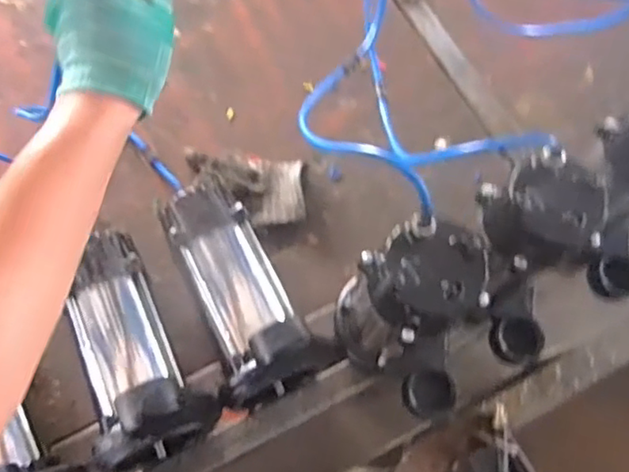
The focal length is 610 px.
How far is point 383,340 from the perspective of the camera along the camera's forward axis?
64.1 centimetres

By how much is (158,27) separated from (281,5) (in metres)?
0.477

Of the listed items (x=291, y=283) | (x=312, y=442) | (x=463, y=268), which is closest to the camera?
(x=463, y=268)

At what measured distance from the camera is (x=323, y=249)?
29.14 inches

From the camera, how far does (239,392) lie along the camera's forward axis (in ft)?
1.927

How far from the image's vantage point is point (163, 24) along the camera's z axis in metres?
0.412

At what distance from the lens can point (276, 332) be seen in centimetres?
53.3

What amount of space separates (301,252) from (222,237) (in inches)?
4.67

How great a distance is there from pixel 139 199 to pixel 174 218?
128mm

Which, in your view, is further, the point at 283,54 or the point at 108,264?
the point at 283,54

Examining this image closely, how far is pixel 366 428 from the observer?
4.340ft

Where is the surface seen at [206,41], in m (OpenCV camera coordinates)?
(-0.145, -0.261, 0.822)

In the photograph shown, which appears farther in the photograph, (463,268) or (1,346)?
(463,268)

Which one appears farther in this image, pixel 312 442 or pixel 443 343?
pixel 312 442

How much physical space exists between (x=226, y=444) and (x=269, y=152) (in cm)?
37.6

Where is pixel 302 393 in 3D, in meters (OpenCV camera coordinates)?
(-0.014, 0.174, 0.676)

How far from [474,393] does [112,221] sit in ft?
1.509

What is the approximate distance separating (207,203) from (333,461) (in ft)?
2.822

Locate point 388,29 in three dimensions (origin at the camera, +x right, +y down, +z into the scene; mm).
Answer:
(101, -281, 834)

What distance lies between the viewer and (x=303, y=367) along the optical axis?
23.77 inches

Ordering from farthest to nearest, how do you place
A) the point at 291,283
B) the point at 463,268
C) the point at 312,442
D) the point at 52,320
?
the point at 312,442
the point at 291,283
the point at 463,268
the point at 52,320

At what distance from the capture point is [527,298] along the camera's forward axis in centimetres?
70.6

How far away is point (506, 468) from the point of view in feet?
2.005
